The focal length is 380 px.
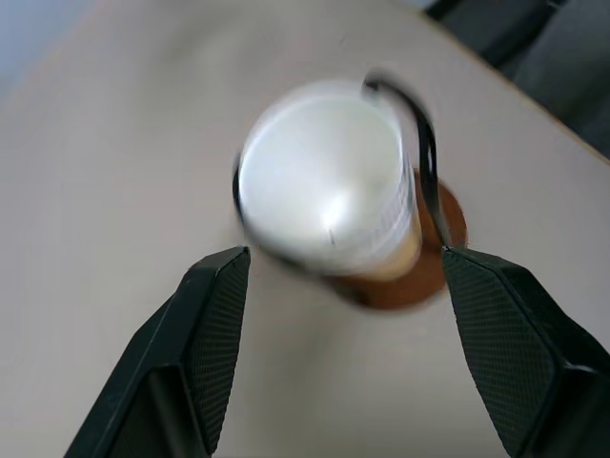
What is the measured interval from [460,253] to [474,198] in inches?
6.47

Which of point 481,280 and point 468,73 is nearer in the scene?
point 481,280

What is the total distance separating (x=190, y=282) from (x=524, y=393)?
0.215ft

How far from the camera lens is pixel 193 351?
0.204ft

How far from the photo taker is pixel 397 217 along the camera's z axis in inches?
6.78

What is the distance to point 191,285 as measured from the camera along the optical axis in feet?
0.24

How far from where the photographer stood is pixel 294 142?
19.2 centimetres

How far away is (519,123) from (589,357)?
236 millimetres

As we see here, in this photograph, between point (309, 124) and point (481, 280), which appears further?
point (309, 124)

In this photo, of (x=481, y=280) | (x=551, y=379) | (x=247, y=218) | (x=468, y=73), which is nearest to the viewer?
(x=551, y=379)

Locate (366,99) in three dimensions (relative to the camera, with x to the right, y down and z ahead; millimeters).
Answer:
(29, -63, 179)

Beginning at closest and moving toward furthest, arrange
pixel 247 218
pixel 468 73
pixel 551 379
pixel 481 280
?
pixel 551 379, pixel 481 280, pixel 247 218, pixel 468 73

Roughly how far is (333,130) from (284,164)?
0.099ft

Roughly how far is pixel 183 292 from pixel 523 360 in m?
0.06

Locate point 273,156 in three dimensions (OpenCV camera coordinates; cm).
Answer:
(-1.6, -3.7, 18.8)

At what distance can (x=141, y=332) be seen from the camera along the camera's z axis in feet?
0.21

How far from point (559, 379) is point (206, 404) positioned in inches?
2.31

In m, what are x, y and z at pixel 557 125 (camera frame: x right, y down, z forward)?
(0.165, -0.069, 0.243)

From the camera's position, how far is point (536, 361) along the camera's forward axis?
6.2 cm

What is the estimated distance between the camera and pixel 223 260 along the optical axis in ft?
0.28

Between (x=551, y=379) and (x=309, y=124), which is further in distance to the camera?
(x=309, y=124)

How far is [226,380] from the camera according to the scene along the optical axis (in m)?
0.08

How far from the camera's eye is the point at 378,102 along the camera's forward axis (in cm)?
17.7
